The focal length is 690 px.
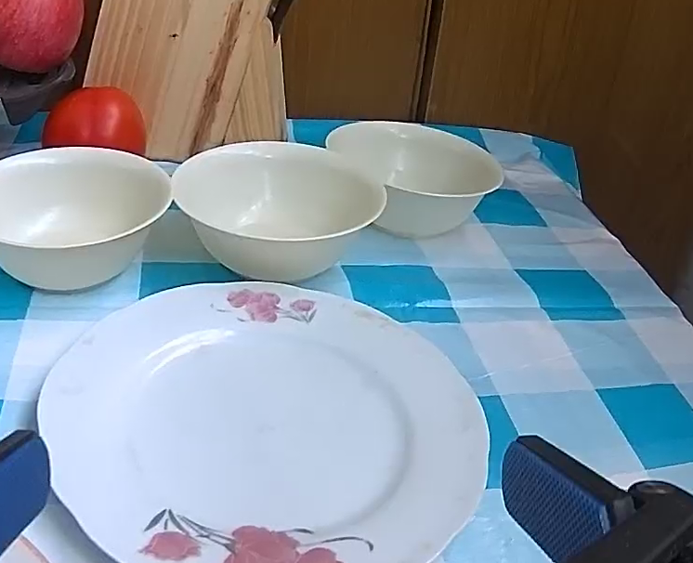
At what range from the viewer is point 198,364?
0.293 m

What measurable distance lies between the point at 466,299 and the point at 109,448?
218 millimetres

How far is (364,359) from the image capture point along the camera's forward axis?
309 millimetres

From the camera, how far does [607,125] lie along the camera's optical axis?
0.629 m

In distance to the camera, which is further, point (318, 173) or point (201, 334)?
point (318, 173)

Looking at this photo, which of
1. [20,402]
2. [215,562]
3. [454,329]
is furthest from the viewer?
[454,329]

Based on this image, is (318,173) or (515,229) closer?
(318,173)

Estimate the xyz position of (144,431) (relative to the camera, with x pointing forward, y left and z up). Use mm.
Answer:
(256, 77, -58)

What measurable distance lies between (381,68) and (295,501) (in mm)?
417

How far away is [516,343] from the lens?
0.356 metres

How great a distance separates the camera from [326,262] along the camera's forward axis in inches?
14.06

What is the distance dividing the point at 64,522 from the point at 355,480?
108 mm

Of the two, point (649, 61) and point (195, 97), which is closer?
point (195, 97)

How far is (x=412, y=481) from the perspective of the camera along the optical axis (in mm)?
250

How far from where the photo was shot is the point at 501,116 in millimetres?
604

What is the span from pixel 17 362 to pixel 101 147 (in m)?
0.173

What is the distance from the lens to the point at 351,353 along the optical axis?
1.022 ft

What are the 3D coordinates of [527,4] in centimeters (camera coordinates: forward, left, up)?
(54.4, -15.8, 23.4)

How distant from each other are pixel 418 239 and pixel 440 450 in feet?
0.639

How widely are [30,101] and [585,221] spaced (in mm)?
401

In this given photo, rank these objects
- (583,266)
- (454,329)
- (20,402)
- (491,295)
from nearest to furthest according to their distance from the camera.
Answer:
(20,402) < (454,329) < (491,295) < (583,266)

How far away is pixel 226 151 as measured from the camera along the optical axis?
400 millimetres

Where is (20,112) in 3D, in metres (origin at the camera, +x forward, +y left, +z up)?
(0.396, 0.205, 0.108)
